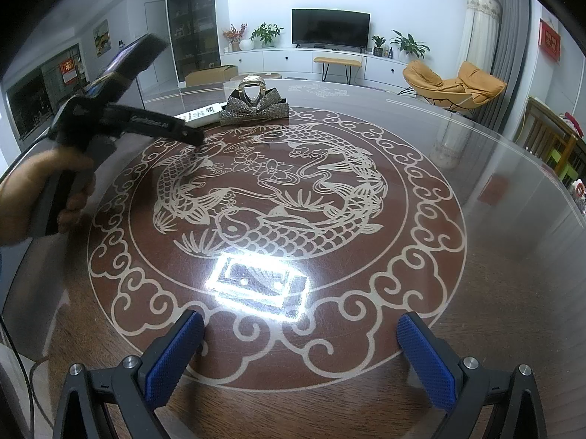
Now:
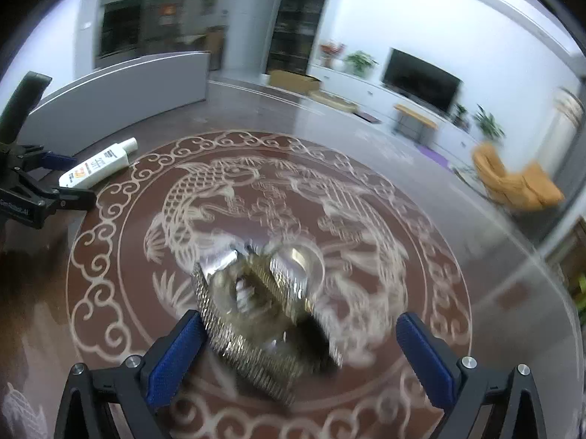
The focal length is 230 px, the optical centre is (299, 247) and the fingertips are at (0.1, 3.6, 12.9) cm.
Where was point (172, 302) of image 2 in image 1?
[200, 250]
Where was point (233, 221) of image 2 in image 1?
[222, 178]
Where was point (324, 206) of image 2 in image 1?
[287, 143]
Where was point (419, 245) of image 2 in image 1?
[378, 145]
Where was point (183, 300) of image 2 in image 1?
[209, 242]
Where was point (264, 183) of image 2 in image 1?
[231, 146]
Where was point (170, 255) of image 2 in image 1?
[181, 221]
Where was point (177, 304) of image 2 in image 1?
[205, 248]
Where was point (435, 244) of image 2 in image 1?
[391, 141]
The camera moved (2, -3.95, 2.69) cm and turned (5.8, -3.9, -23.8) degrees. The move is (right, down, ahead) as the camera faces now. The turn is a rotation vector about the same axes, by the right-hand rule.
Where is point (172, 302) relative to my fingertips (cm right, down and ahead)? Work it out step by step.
In image 1: (200, 250)
Lens distortion: too large to triangulate
Depth by eye ≈ 11.4 cm
Right of the camera ≈ -7.2 cm
Down from the camera ≈ 3.1 cm
From the fingertips = (right, down, depth) − fingertips = (-7.2, 3.1, 11.4) − (0.1, 3.6, 12.9) = (-7.3, -0.5, -1.5) cm
Would the fingertips close on that exact spot? no
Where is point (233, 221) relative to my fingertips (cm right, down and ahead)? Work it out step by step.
In image 1: (222, 178)
Lens distortion: too large to triangulate
Depth by eye ≈ 16.2 cm
Right of the camera ≈ -4.8 cm
Down from the camera ≈ -1.9 cm
From the fingertips = (right, down, depth) − fingertips = (-4.8, -1.9, 16.2) − (0.1, 3.6, 12.9) = (-4.9, -5.5, 3.3) cm
Would the fingertips close on that exact spot? no
